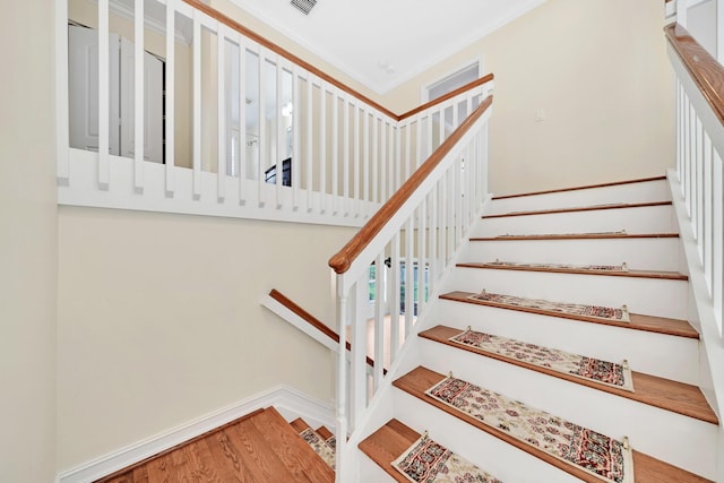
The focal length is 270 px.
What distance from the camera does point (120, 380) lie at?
1305mm

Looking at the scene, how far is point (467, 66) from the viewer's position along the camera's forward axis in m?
3.24

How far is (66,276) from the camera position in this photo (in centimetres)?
119

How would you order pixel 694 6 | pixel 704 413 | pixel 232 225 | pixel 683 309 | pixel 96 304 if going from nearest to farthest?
pixel 704 413, pixel 683 309, pixel 96 304, pixel 232 225, pixel 694 6

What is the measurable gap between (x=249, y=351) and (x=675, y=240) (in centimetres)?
225

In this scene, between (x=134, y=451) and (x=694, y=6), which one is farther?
(x=694, y=6)

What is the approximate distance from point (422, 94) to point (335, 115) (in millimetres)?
2130

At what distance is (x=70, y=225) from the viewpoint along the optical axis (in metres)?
1.20

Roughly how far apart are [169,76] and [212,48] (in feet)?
4.92

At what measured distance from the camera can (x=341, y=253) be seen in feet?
3.34

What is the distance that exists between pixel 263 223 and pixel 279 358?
91 cm

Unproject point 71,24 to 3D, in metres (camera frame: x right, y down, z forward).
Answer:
(-2.58, -1.93, 2.42)

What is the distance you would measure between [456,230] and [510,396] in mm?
989

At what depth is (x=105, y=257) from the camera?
1275 millimetres

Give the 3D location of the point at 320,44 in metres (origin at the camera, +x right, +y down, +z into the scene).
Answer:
(-0.50, -2.40, 3.33)

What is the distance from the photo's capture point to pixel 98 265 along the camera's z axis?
1.26m

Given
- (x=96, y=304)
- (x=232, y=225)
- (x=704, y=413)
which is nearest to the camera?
(x=704, y=413)

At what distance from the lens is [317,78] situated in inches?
79.7

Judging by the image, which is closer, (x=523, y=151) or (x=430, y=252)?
(x=430, y=252)

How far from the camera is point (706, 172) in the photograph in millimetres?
849

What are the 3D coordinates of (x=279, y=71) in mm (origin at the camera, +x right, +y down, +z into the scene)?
(-545, -1128, 1812)

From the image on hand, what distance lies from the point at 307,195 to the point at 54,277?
1331 mm

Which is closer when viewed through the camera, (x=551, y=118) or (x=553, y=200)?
(x=553, y=200)
